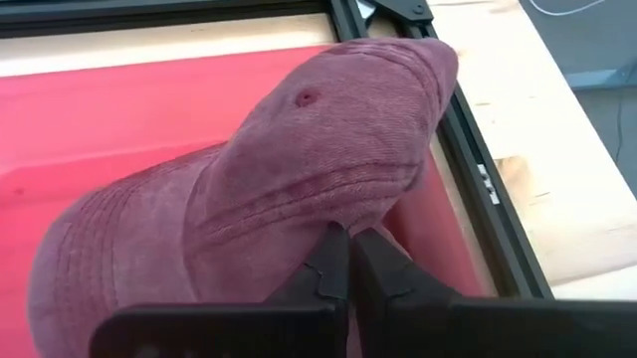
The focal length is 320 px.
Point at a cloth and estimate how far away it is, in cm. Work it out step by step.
Pixel: (197, 233)
Edge pixels: (33, 333), (455, 77)
Size in pixels = sqrt((455 - 33)^2 + (333 - 77)^2) = 494 px
Actual size: about 18.9 cm
Depth = focal length * actual size / size in pixels = 320 * 18.9 / 494 = 12.2 cm
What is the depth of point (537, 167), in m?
0.238
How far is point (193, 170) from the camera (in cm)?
13.2
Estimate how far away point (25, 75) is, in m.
0.233
